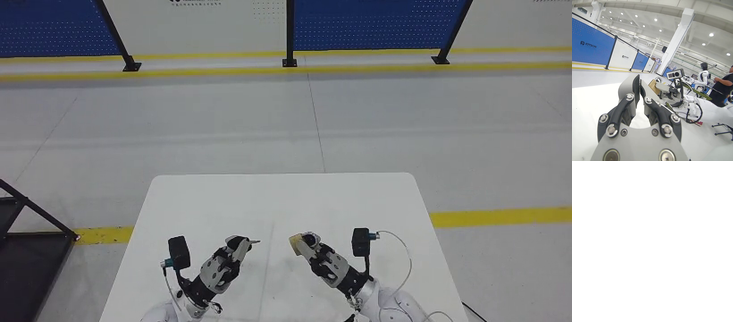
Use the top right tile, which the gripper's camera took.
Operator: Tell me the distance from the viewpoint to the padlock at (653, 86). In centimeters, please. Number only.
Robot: 23.1
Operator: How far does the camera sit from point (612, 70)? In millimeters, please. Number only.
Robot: 2464
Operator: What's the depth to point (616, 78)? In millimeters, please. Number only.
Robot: 2140
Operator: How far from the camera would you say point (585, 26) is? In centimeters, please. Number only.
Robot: 135.1
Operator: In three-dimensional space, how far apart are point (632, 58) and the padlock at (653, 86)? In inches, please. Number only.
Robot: 140.9
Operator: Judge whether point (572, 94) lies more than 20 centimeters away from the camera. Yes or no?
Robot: yes
